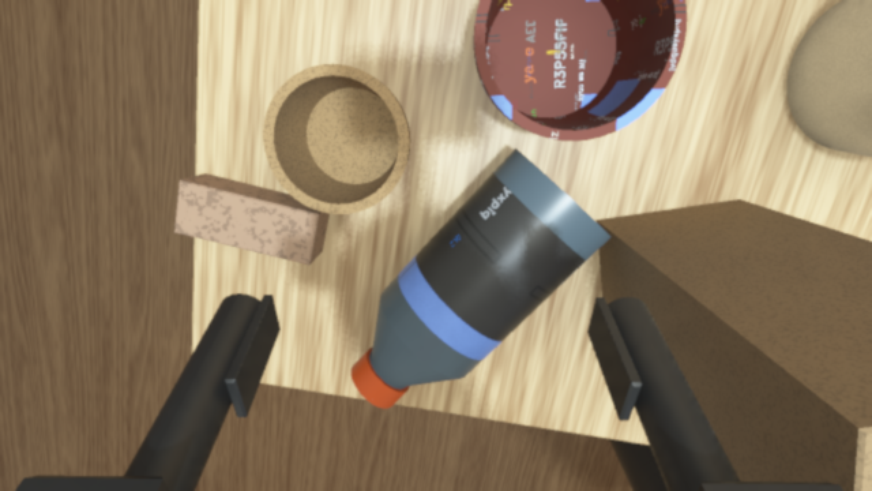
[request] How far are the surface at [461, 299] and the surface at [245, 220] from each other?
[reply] approximately 12 cm
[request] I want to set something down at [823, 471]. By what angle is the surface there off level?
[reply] approximately 90°
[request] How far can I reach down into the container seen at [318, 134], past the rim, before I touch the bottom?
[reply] approximately 4 cm
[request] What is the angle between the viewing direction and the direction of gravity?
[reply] approximately 16°
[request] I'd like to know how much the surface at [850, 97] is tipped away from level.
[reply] approximately 88°
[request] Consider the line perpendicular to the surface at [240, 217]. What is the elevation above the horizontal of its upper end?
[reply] approximately 90°
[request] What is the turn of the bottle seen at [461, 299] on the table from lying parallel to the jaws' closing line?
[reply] approximately 49°
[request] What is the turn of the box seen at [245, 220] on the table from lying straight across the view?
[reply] approximately 14°
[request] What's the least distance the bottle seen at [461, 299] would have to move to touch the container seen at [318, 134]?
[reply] approximately 3 cm
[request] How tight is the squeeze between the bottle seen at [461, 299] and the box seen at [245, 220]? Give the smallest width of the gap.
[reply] approximately 4 cm
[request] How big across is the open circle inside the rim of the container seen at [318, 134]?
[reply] approximately 6 cm
